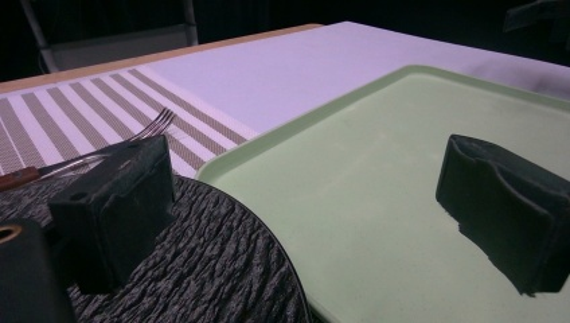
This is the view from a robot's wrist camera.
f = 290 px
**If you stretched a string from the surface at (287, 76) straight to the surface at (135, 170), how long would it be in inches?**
About 13.5 inches, straight-line.

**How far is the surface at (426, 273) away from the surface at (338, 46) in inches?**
About 18.1 inches.

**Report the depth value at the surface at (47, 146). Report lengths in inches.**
About 9.3 inches.

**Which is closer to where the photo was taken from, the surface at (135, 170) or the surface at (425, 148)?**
The surface at (135, 170) sits closer.

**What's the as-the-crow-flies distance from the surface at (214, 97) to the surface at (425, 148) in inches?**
Close to 8.7 inches.

